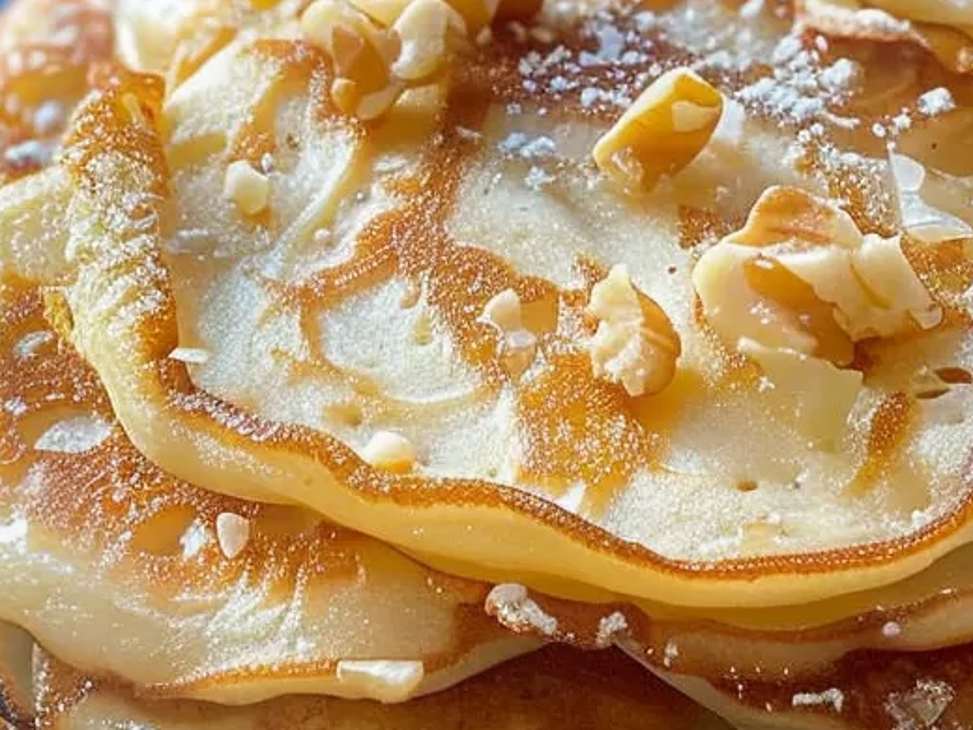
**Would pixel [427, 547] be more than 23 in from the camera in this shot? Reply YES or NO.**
NO.

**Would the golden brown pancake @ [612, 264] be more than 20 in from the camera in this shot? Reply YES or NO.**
NO.

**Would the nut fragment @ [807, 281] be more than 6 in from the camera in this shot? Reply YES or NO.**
YES.

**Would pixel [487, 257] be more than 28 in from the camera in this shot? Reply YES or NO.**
NO.

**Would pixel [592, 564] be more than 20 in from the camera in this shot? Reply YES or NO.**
NO.

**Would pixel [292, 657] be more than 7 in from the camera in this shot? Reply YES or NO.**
YES.

